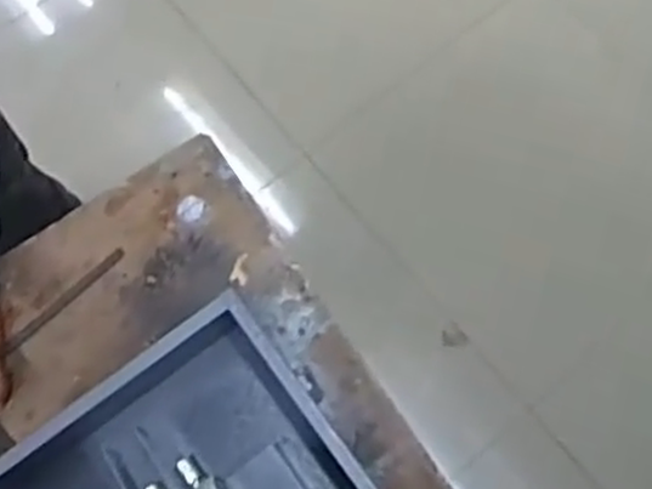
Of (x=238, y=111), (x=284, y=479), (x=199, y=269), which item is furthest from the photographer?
(x=238, y=111)

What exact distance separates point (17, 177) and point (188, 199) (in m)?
0.273

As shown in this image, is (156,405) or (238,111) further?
(238,111)

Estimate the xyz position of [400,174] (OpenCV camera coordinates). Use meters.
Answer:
(0.181, -0.173, 2.156)

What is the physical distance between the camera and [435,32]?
6.741 feet

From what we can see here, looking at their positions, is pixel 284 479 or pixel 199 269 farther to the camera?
pixel 199 269

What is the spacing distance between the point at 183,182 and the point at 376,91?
1193mm

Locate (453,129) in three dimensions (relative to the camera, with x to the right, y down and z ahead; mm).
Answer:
(310, -280, 2140)

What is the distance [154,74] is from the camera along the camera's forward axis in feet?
6.264

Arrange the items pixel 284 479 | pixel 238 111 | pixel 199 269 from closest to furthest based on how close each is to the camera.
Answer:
pixel 284 479
pixel 199 269
pixel 238 111

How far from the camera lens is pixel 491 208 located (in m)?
2.206

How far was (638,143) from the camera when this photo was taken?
6.876ft

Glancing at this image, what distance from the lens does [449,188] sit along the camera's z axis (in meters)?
2.178

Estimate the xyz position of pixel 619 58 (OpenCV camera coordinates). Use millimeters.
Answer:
(681, -430, 2022)

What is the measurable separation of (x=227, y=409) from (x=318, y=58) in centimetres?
127.5

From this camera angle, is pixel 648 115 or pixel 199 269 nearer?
pixel 199 269

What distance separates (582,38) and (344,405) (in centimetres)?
141.2

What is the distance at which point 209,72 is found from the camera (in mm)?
1958

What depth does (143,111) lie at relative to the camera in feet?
6.315

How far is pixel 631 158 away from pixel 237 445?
4.996 ft

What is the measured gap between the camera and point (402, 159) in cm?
214.7

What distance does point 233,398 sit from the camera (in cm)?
89.8

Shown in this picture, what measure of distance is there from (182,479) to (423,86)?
1.476 metres
